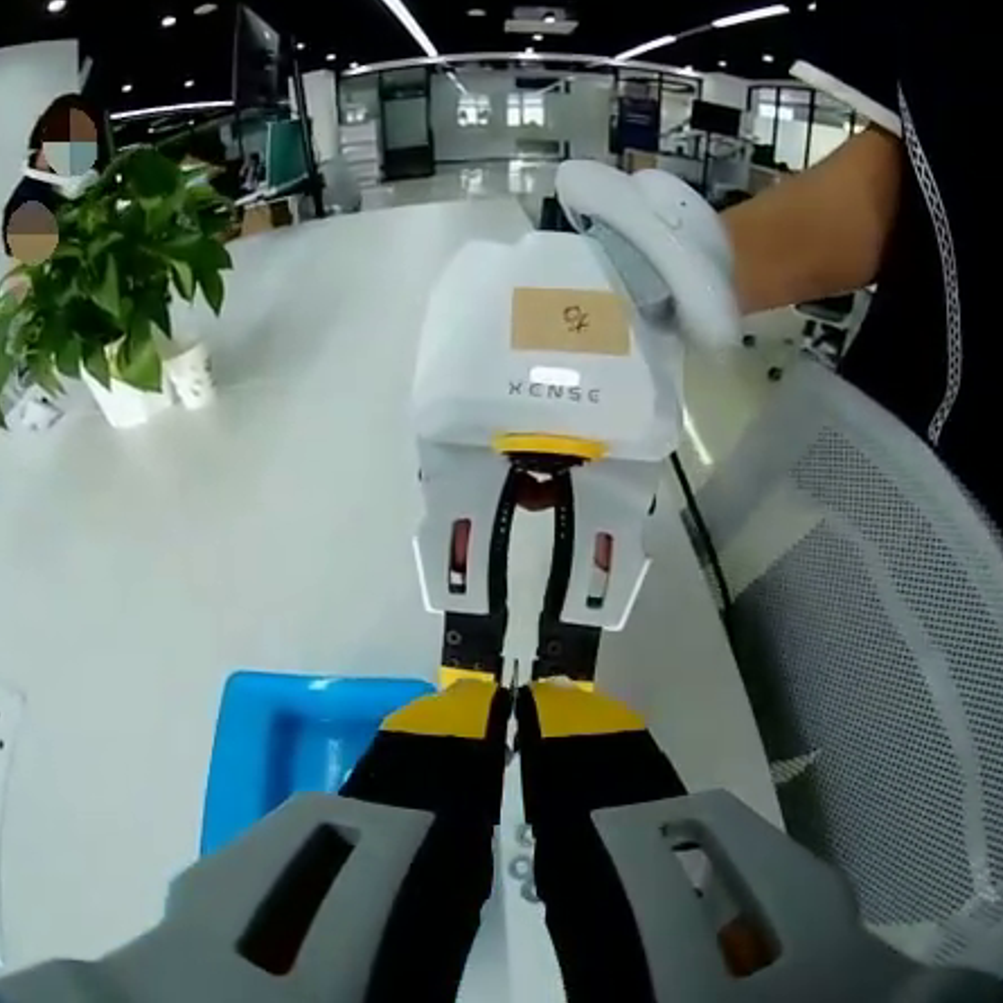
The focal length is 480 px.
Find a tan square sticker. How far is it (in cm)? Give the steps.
Pixel: (582, 321)
Edges: (513, 317), (628, 324)
Size in pixels = √((628 − 513)² + (324 − 317)²) = 115 px
Actual size ≈ 2.5 cm
Distance = focal length × actual size / size in pixels = 480 × 2.5 / 115 = 10.4 cm
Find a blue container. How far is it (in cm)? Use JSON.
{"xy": [291, 735], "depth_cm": 23.3}
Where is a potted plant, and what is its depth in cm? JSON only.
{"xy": [118, 330], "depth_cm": 38.0}
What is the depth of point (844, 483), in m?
0.262
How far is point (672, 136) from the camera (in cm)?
412.2
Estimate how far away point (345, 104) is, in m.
4.094
